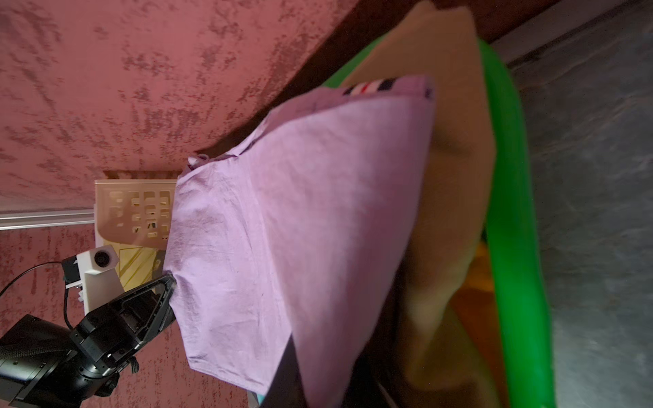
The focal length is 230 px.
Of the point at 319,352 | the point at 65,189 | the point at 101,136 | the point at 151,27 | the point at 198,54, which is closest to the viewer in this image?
the point at 319,352

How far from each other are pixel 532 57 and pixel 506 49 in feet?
0.063

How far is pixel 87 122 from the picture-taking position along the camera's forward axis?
0.215 meters

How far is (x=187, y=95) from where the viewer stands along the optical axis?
19.5 centimetres

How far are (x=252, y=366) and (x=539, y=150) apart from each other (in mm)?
309

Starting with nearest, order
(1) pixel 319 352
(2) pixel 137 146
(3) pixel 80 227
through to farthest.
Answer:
(1) pixel 319 352 < (2) pixel 137 146 < (3) pixel 80 227

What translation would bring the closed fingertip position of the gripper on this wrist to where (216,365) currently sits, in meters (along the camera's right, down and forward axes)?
(-0.133, 0.138, 0.188)

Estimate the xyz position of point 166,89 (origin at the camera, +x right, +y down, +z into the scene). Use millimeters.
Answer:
(-125, -84, 183)

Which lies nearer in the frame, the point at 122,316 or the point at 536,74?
the point at 536,74

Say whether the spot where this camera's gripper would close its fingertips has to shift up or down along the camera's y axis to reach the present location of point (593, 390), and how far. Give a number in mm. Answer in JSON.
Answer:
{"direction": "down", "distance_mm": 59}

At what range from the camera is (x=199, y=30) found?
0.449 feet

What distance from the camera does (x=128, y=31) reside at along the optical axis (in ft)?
0.428

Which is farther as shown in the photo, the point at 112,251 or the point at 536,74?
the point at 112,251

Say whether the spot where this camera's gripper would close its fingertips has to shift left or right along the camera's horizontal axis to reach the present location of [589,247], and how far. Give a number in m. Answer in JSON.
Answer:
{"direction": "right", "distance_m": 0.163}

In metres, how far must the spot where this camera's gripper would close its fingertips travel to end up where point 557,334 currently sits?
0.170

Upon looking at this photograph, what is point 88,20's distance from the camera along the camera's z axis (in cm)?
12.0

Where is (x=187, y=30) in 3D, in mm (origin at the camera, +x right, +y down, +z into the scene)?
(-80, -95, 135)

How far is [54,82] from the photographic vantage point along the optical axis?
0.159 meters

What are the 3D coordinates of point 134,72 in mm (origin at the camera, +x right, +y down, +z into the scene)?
(-132, -84, 159)

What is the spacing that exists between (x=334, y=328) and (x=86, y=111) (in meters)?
0.269

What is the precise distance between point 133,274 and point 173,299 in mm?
301

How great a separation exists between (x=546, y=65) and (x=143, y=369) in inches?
37.56

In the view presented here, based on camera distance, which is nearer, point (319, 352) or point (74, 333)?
point (319, 352)

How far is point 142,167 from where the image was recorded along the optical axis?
1.187 feet

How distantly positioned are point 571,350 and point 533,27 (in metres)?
0.204

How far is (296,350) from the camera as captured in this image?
73 mm

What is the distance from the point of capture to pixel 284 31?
0.148m
